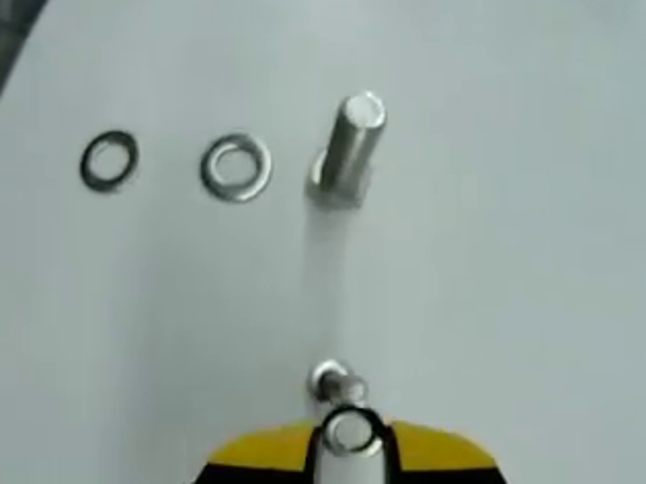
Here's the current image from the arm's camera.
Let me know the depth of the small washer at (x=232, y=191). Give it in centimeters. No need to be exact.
The small washer at (x=232, y=191) has a depth from the camera of 20 centimeters.
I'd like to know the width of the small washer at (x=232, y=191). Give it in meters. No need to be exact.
For the small washer at (x=232, y=191), the width is 0.03 meters.
